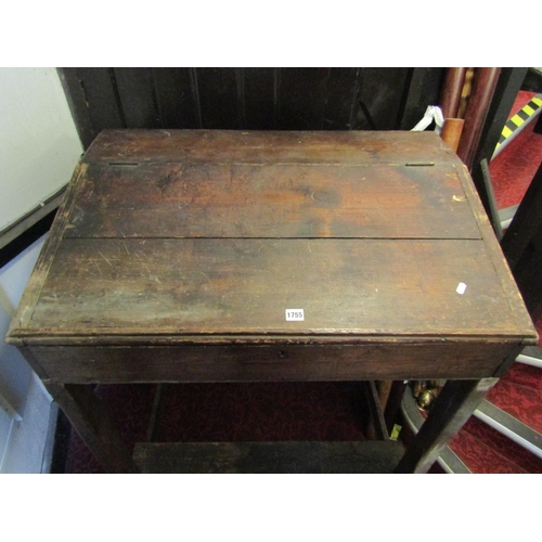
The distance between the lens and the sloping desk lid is 1.08 metres.
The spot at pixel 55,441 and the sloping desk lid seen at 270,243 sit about 0.94 metres from each other.
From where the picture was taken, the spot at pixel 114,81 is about 1.40 metres away.
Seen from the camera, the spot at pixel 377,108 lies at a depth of 1.46 metres.
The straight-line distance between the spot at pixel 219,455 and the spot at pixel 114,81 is 0.94 metres.
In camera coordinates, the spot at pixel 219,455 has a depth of 1.44 metres.
